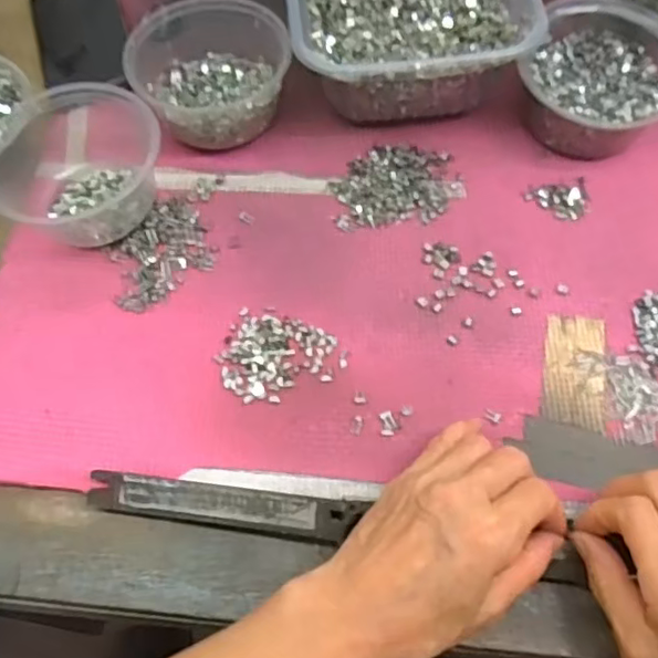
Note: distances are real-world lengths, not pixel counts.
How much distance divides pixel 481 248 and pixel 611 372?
115mm

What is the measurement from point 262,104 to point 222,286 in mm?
134

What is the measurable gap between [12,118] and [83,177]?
0.059 m

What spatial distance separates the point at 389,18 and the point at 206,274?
0.814 feet

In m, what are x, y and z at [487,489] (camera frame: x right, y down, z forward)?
(0.073, 0.074, 0.306)

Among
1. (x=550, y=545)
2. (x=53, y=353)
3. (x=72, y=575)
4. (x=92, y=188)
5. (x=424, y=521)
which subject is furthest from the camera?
(x=92, y=188)

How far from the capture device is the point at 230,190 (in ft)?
1.563

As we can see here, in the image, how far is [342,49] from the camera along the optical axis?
0.467m

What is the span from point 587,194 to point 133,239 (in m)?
0.319

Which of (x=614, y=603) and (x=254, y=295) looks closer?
(x=614, y=603)

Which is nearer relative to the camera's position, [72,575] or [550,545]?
[550,545]

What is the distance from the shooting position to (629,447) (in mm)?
380

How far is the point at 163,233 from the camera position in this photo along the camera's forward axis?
0.454 meters

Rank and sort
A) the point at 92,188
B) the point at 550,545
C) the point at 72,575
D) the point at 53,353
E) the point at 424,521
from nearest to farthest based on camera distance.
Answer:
the point at 424,521 → the point at 550,545 → the point at 72,575 → the point at 53,353 → the point at 92,188

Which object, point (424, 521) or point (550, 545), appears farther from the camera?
point (550, 545)

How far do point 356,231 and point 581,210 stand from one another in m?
0.157

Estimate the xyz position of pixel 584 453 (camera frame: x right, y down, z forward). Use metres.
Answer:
(0.147, 0.072, 0.381)

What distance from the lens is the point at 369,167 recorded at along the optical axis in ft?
1.566

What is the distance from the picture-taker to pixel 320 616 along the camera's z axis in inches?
11.47

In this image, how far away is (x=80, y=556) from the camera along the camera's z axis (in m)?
0.372

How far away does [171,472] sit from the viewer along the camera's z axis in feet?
1.246

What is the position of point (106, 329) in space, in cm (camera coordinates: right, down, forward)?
(-14.2, 0.0, 42.4)

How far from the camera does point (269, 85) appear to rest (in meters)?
0.471
